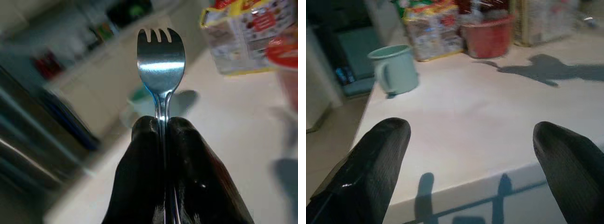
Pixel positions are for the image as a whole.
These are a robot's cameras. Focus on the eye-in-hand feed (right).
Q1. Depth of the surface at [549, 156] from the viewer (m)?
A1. That's 0.085m.

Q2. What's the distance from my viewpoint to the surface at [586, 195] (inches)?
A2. Approximately 2.5in.

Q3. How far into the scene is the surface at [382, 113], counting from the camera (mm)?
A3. The surface at [382, 113] sits about 329mm away.

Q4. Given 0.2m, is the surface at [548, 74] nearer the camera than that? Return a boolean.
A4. False

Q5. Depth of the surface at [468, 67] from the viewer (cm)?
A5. About 44.2cm from the camera.

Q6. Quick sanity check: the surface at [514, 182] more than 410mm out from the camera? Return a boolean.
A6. False

